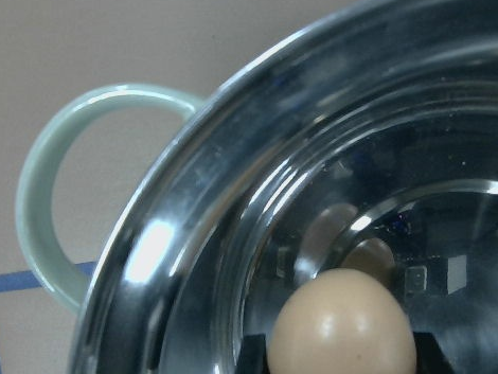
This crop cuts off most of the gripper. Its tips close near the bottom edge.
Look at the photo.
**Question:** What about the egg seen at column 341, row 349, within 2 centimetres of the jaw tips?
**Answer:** no

